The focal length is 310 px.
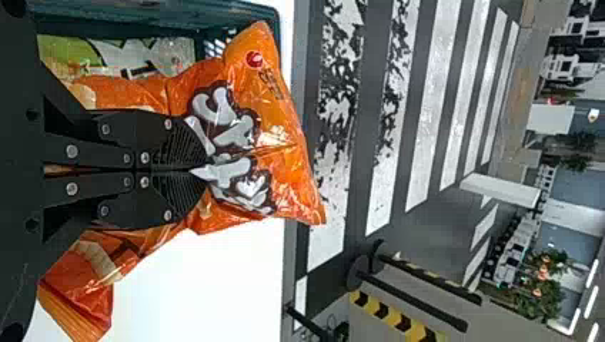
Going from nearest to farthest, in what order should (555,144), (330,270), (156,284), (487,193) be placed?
1. (156,284)
2. (330,270)
3. (487,193)
4. (555,144)

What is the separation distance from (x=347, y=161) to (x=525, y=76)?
5716 millimetres

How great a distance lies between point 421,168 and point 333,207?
1.483 m

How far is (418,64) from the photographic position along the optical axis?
2.595m

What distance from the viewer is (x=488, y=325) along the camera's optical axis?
237.1cm

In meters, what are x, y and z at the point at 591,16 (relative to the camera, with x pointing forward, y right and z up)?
(6.325, 5.925, 3.153)

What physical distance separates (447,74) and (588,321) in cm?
964.0

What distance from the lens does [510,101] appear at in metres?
5.557

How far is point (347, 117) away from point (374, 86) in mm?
358

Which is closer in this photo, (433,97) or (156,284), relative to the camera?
(156,284)

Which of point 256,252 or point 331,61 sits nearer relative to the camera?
point 256,252

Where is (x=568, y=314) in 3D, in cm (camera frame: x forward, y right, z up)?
(953.8, 826.0, -450.9)

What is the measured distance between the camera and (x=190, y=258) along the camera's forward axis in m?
0.497

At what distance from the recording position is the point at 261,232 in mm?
602

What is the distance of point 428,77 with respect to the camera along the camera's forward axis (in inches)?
110.16

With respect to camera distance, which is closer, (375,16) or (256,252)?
(256,252)

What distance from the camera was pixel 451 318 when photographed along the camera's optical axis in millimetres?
2071

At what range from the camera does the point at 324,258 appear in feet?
7.273

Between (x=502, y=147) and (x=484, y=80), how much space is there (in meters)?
2.409

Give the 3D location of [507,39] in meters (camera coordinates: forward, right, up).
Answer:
(4.518, 3.016, 1.928)

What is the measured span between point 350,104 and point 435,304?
73.25 inches

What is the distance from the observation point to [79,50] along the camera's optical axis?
0.303m

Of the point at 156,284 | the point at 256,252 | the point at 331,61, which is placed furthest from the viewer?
the point at 331,61
